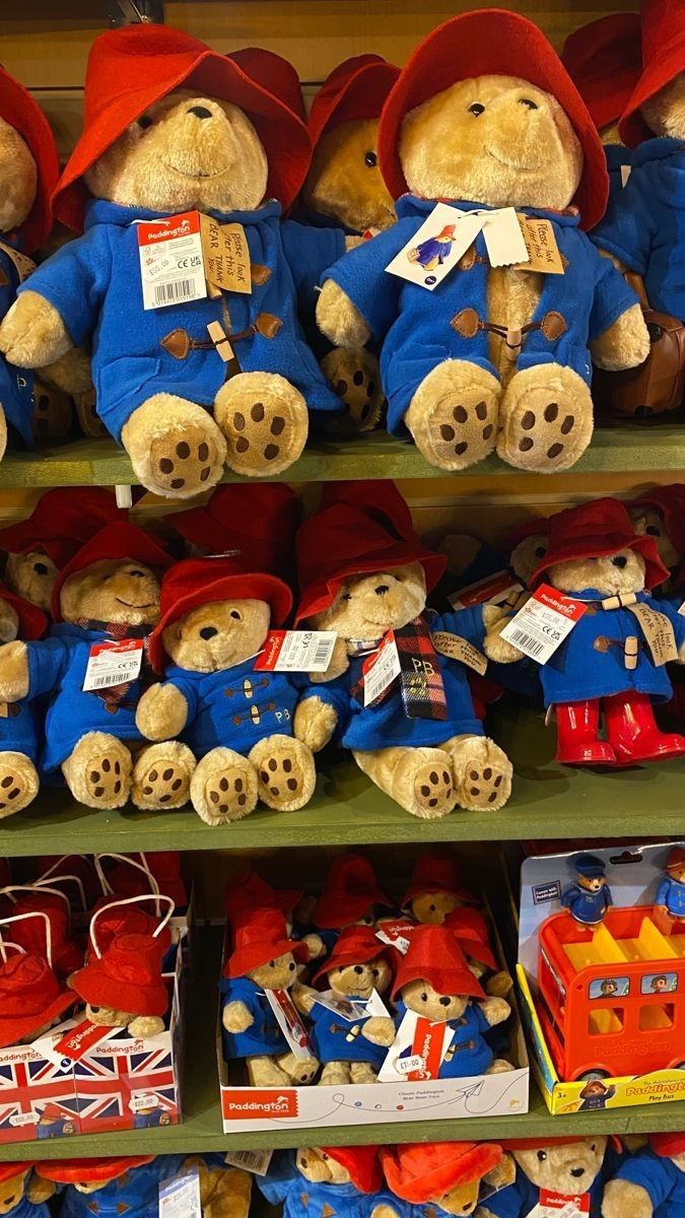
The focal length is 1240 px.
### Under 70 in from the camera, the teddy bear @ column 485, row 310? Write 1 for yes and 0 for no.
1

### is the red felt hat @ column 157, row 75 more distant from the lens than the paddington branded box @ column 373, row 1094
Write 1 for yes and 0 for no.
0

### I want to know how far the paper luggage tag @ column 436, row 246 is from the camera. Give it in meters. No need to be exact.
0.95

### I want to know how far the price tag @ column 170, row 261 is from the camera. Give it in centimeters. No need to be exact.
94

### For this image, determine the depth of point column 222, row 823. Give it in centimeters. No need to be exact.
104

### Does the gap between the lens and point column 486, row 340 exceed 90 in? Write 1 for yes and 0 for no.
0

